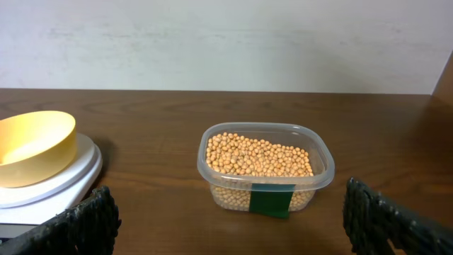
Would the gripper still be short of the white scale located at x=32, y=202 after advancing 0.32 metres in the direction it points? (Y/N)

N.

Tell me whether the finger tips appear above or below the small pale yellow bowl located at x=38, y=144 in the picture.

Below.

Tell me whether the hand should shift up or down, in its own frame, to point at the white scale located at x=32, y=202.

down

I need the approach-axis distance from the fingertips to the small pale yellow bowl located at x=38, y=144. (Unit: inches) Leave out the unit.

8.4

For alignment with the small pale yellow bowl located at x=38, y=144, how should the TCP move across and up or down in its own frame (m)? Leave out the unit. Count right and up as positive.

(-0.270, -0.089)

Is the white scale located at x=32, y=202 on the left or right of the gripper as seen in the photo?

left

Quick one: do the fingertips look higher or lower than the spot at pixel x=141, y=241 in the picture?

Higher.

